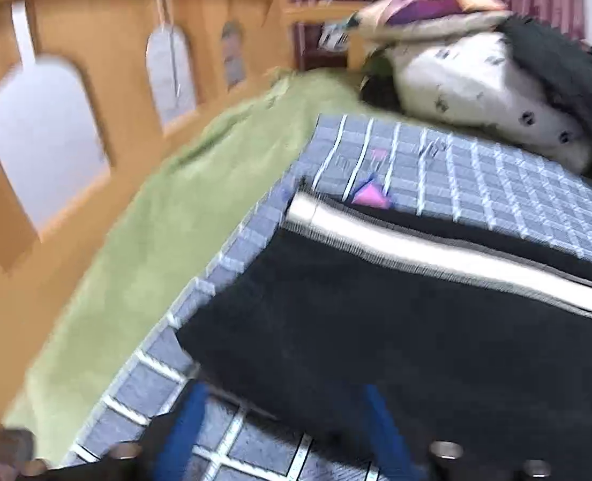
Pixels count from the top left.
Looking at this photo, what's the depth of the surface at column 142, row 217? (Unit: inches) 13.5
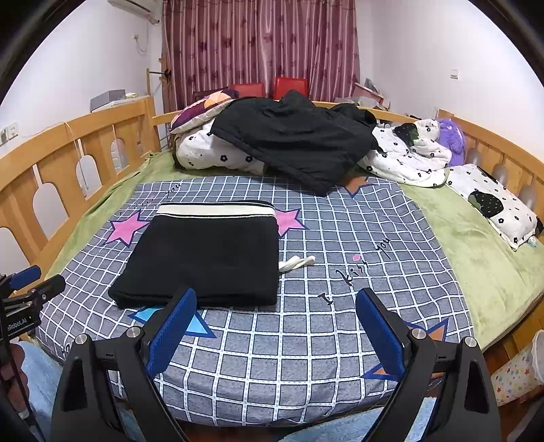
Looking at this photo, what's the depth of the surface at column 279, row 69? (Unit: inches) 73.4
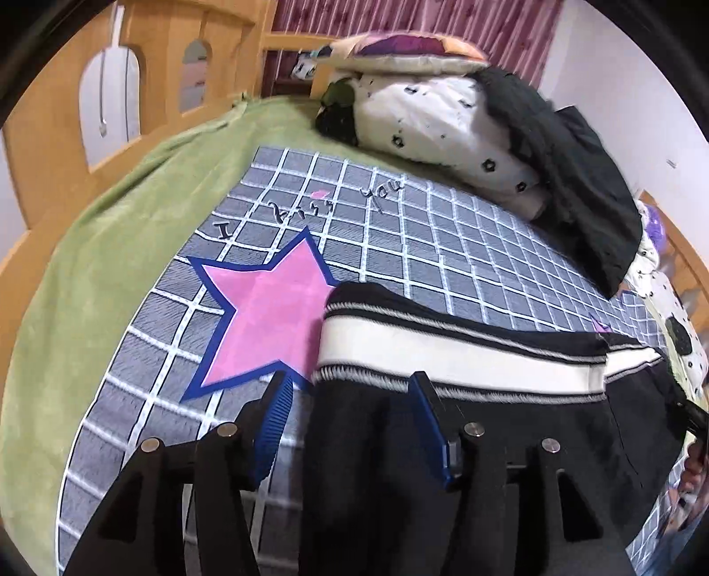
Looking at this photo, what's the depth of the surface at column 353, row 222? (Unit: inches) 11.6
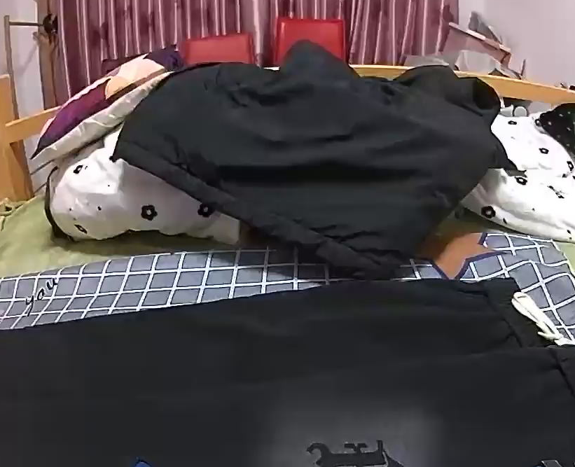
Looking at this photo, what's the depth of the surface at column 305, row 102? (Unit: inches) 24.4
